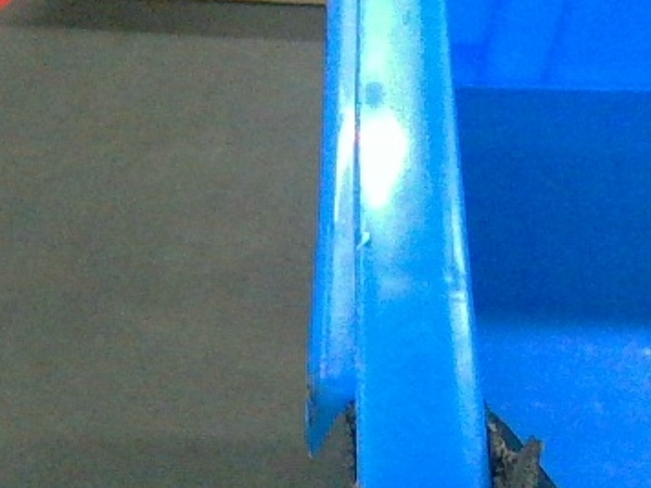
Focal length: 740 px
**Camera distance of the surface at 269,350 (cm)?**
46.9 centimetres

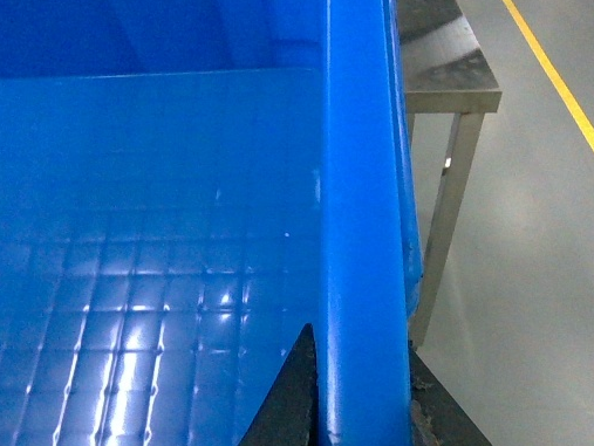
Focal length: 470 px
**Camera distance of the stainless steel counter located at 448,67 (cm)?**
73.6 centimetres

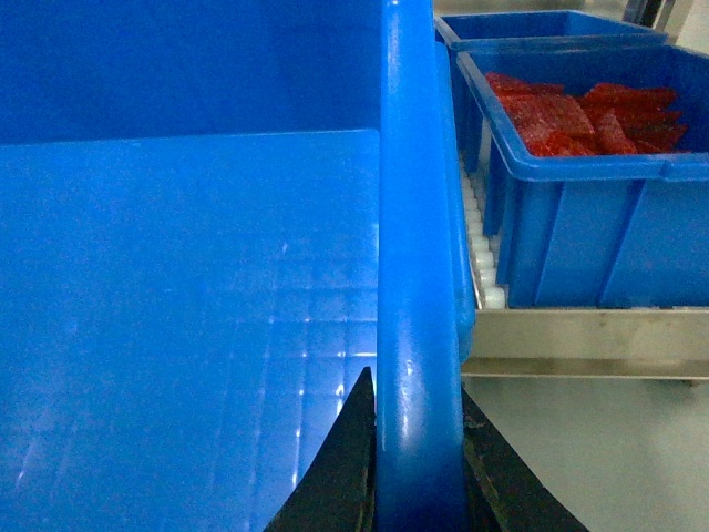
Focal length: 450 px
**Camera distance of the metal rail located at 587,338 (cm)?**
47.7 centimetres

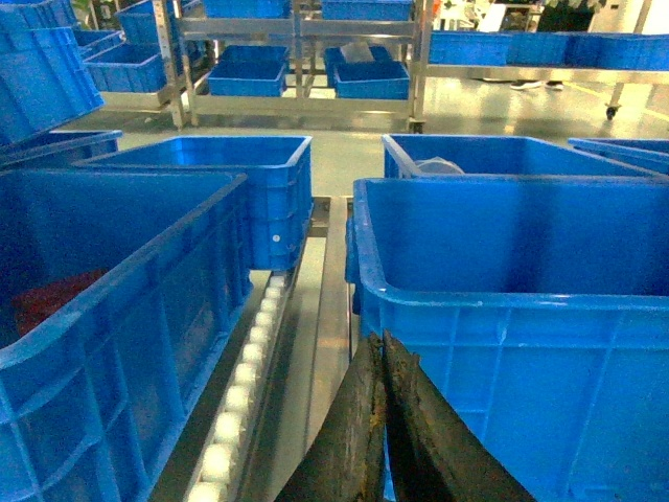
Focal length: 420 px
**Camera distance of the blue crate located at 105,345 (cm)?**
24.6 centimetres

